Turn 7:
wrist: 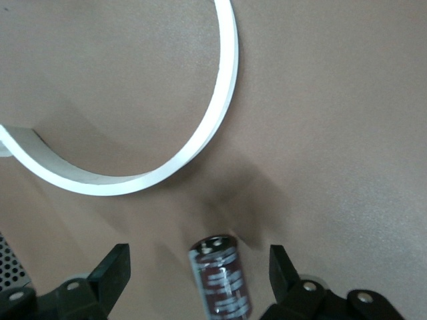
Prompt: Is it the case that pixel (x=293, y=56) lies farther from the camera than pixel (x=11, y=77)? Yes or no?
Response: No

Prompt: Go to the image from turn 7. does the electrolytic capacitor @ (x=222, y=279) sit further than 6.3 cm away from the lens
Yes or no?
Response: Yes

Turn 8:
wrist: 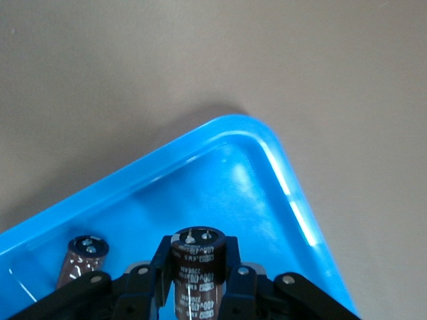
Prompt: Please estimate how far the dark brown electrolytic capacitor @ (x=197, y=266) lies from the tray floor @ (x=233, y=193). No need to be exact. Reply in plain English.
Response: Best guess: 9 cm.

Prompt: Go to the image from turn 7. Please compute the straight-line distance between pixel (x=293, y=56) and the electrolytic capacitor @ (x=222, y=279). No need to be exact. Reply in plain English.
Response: My estimate is 13 cm.

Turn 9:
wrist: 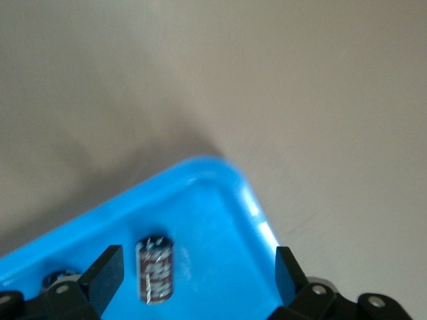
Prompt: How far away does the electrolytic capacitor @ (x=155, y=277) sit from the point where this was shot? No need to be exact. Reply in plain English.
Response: About 19 cm from the camera.

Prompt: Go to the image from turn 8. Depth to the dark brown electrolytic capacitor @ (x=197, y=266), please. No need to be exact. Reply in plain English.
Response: I'd estimate 13 cm.

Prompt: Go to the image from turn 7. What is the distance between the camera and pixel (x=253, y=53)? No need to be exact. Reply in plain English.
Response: Roughly 15 cm.

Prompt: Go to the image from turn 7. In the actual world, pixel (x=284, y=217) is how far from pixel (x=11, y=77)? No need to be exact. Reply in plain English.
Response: 20 cm

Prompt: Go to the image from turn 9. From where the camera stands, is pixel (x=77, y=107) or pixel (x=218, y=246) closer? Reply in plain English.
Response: Pixel (x=77, y=107), by the look of it.

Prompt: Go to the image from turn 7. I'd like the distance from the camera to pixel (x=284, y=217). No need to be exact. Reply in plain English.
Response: 16 cm, roughly.

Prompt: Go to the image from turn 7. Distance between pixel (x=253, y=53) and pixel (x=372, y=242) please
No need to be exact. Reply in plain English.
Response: Approximately 13 cm.

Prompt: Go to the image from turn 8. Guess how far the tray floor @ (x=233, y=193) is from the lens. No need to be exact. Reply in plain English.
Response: The depth is 22 cm.

